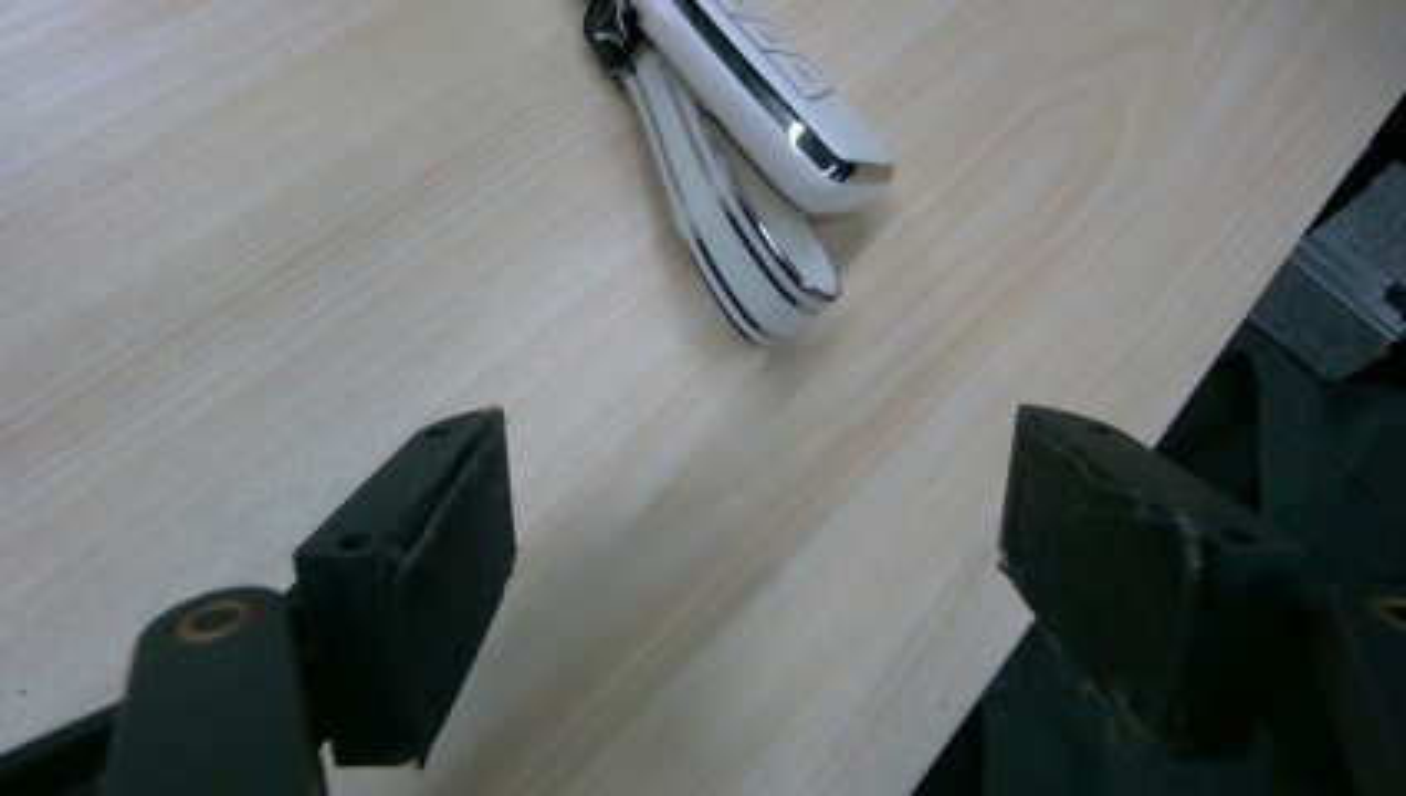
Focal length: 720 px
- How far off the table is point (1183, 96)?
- 0.0 cm
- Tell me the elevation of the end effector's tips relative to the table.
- 2.7 cm
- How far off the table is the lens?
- 13.1 cm
